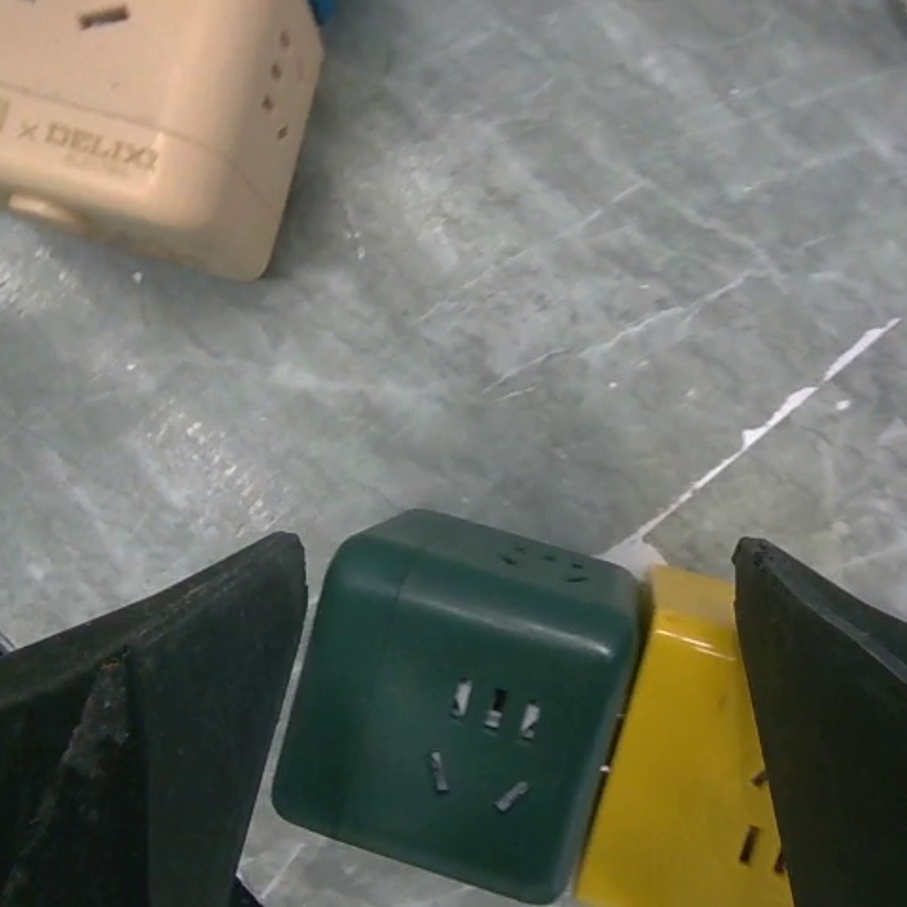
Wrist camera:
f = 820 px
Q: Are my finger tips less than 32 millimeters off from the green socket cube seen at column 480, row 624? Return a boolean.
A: True
